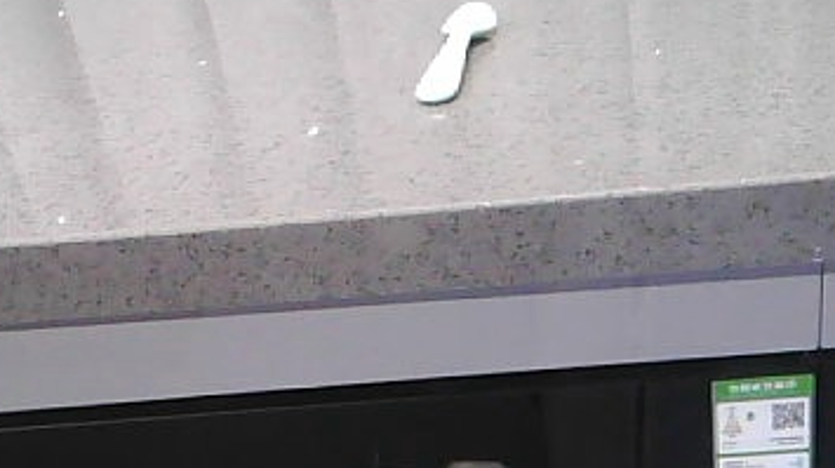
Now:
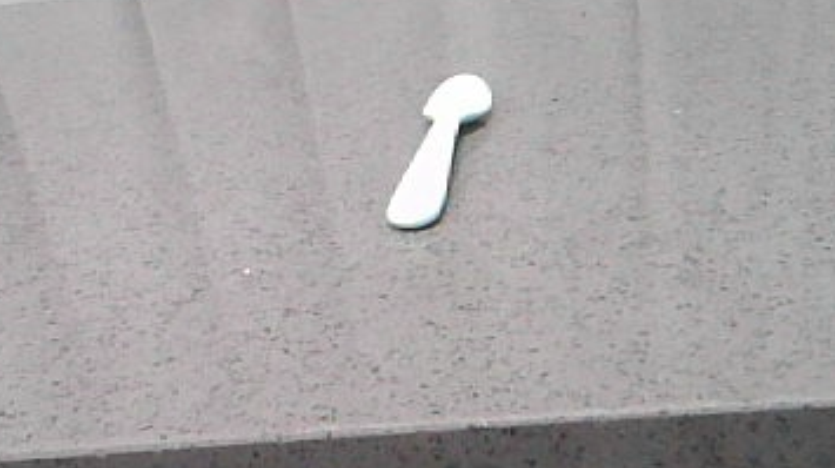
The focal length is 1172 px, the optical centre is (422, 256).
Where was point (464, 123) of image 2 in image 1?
[474, 37]
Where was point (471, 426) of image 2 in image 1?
[478, 206]
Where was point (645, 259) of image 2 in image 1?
[607, 115]
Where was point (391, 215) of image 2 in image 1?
[418, 95]
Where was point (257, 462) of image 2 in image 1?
[331, 235]
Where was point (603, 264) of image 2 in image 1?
[576, 119]
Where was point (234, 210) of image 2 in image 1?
[298, 97]
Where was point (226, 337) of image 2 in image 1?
[303, 167]
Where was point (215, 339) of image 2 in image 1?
[294, 169]
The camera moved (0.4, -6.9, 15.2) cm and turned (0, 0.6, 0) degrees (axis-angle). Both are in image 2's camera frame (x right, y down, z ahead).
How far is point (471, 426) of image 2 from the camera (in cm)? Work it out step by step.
In image 1: (478, 206)
Lens distortion: small
Corrected for the turn = (478, 206) rotated by (0, -0.6, 0) degrees = (466, 206)
Parallax in y = 206 − 426 = -220 px
Pixels from centre = 206 − 256 = -50 px
Depth = (focal length × move down − pixels from centre × move ahead) ÷ parallax = (1172 × (-6.9) − (-50) × 15.2) ÷ (-220) = (-8086.8 − (-760)) ÷ (-220) = -7326.8 ÷ (-220) = 33.3 cm
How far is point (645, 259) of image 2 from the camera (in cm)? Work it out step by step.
In image 1: (607, 115)
Lens distortion: small
Corrected for the turn = (607, 115) rotated by (0, -0.6, 0) degrees = (594, 115)
Parallax in y = 115 − 259 = -144 px
Pixels from centre = 115 − 256 = -141 px
Depth = (focal length × move down − pixels from centre × move ahead) ÷ parallax = (1172 × (-6.9) − (-141) × 15.2) ÷ (-144) = (-8086.8 − (-2143.2)) ÷ (-144) = -5943.6 ÷ (-144) = 41.3 cm
